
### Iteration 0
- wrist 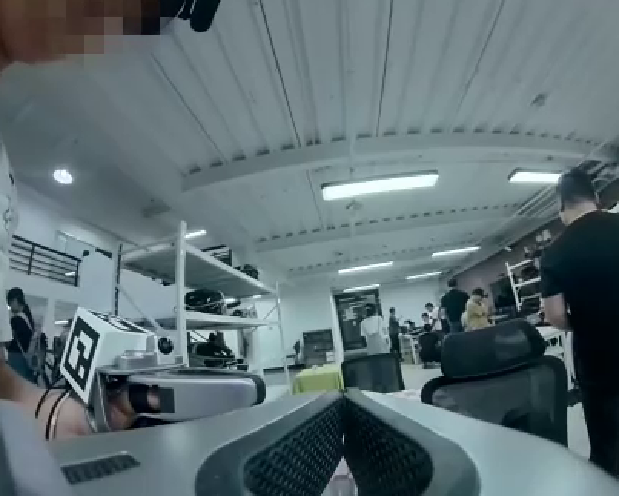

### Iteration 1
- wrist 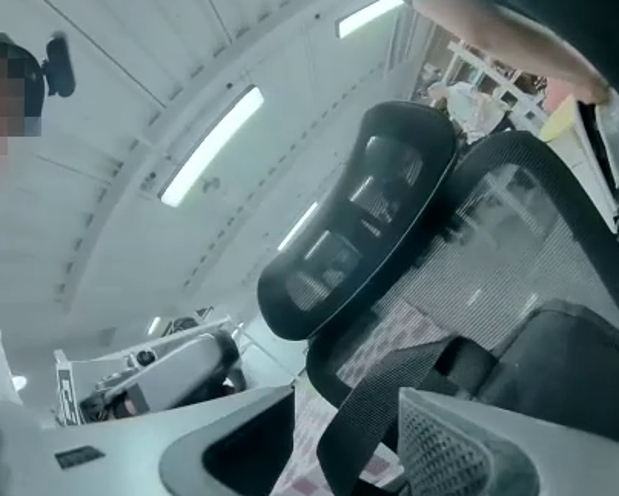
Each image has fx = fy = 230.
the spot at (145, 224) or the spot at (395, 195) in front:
spot at (395, 195)
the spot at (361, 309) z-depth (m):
0.3
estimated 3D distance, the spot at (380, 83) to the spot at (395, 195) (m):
4.4
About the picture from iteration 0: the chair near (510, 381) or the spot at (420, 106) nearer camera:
chair near (510, 381)
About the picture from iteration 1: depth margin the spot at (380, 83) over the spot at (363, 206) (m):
3.2
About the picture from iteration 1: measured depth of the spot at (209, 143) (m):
1.8
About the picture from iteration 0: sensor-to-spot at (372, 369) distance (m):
1.6
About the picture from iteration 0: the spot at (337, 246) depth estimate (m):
4.2
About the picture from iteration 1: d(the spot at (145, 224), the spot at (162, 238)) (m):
0.4
